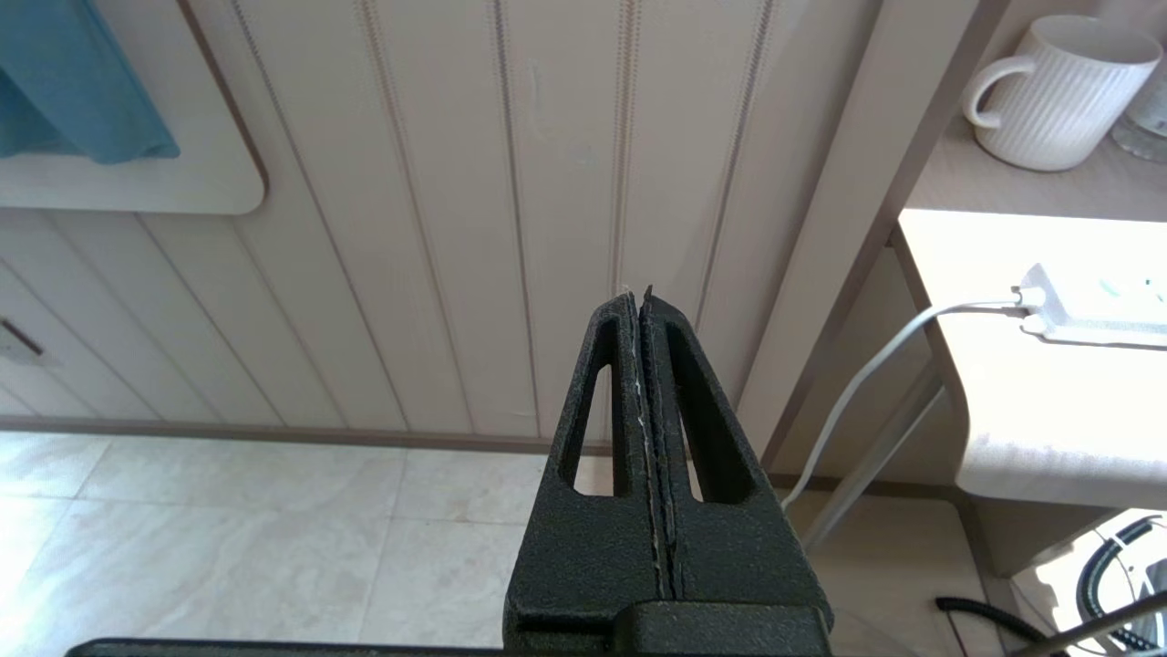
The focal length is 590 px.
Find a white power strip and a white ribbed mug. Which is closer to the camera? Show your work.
White power strip: pixel (1096, 304), depth ≈ 37.0 cm
White ribbed mug: pixel (1079, 67), depth ≈ 44.1 cm
Comparison: 37.0 < 44.1
Answer: white power strip
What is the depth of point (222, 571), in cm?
111.0
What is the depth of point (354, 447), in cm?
126.8
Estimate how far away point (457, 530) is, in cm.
111.5
